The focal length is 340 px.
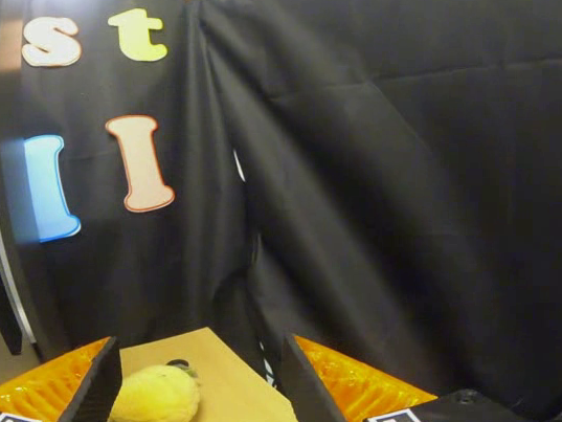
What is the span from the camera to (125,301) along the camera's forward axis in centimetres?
83.4

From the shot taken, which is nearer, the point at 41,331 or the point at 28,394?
the point at 28,394

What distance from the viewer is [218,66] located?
0.999 m

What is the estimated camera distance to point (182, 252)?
0.991 meters

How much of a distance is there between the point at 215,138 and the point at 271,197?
29.3 centimetres

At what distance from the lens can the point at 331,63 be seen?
2.410ft

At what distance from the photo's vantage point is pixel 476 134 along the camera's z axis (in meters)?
0.557

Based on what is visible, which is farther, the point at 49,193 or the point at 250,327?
the point at 250,327

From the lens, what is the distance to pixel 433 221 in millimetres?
662

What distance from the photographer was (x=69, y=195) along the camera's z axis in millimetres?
700

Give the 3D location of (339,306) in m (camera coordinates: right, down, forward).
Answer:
(0.162, 0.276, 0.831)

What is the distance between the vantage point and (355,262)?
32.15 inches

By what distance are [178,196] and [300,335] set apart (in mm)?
619

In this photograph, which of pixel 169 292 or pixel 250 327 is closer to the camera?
pixel 169 292

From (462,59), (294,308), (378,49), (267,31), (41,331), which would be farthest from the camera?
(294,308)

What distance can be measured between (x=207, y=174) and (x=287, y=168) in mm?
274

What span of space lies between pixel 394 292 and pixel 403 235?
16.9 centimetres

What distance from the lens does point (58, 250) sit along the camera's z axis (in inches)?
26.62

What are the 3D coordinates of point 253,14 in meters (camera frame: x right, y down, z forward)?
(-0.044, -0.680, 0.859)

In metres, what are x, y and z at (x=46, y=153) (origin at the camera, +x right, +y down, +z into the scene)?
(-0.553, -0.159, 0.643)

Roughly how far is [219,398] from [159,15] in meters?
1.355

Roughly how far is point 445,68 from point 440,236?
0.382 metres

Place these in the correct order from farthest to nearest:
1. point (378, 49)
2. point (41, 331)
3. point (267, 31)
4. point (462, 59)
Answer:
point (267, 31), point (378, 49), point (462, 59), point (41, 331)
